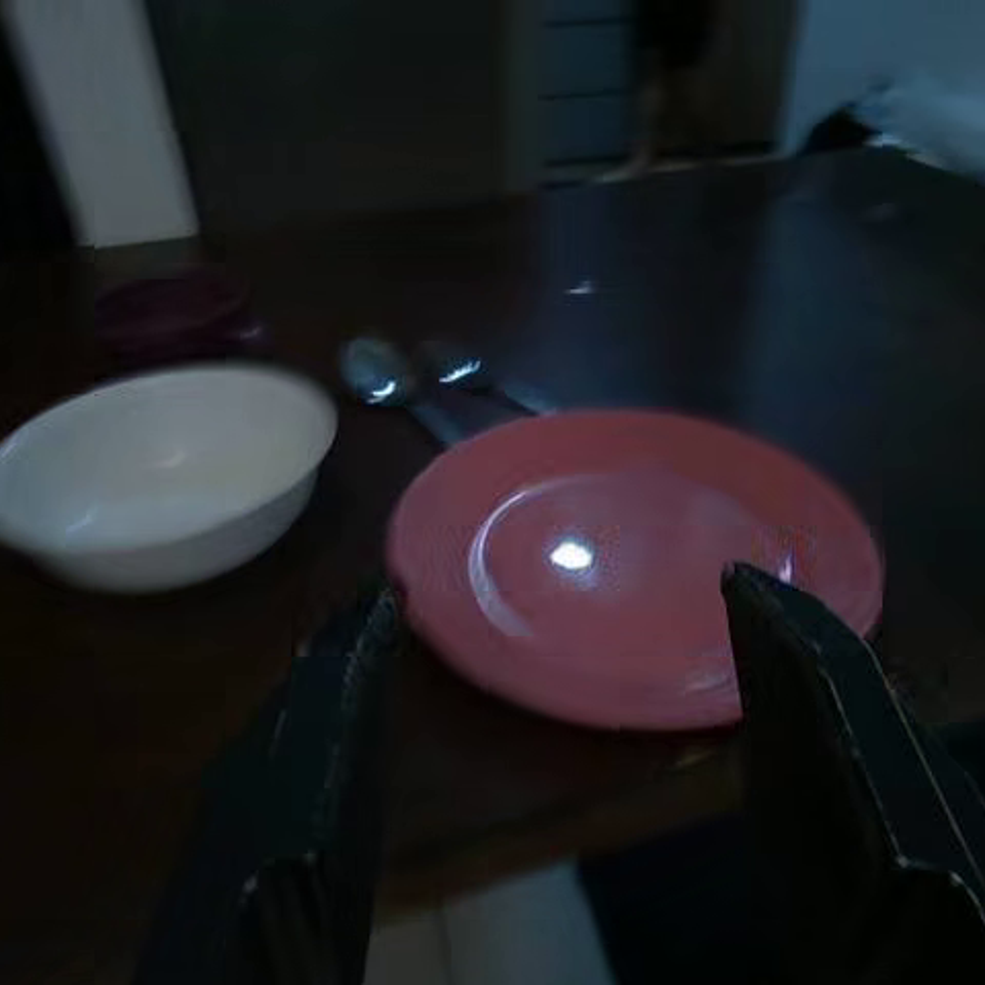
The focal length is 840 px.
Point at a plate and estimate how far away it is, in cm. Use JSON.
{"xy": [563, 544], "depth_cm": 37.3}
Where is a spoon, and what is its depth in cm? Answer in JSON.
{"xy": [376, 370], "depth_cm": 52.1}
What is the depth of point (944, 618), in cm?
34.2
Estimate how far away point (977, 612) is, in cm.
34.6
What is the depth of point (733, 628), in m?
0.106
